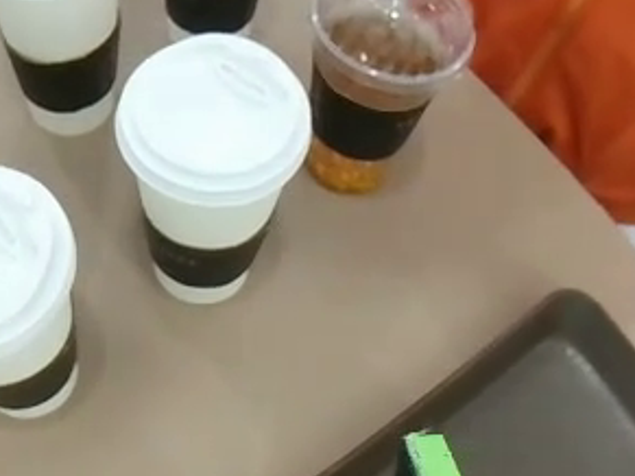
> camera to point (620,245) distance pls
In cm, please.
56.0 centimetres.
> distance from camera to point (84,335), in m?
0.463 metres.
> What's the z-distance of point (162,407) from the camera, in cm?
45.1 centimetres.
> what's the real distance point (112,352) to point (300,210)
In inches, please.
6.1 inches.
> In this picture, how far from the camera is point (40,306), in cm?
30.1 centimetres.
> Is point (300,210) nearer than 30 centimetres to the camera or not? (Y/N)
N.
